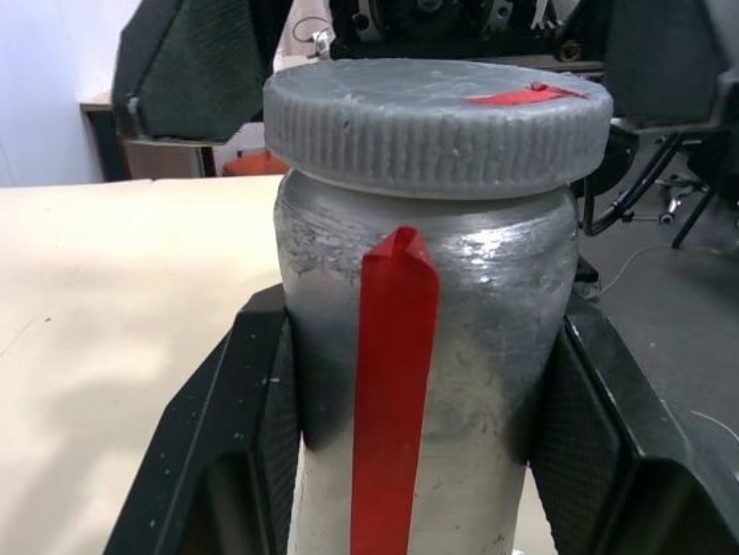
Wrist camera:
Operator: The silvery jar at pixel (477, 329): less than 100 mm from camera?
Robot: yes
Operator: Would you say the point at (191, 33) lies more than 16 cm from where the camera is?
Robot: no
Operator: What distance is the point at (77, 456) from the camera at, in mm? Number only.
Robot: 301
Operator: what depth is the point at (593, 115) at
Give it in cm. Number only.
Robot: 6.1
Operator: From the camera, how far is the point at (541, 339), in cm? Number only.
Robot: 7.0
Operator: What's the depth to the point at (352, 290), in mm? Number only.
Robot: 65
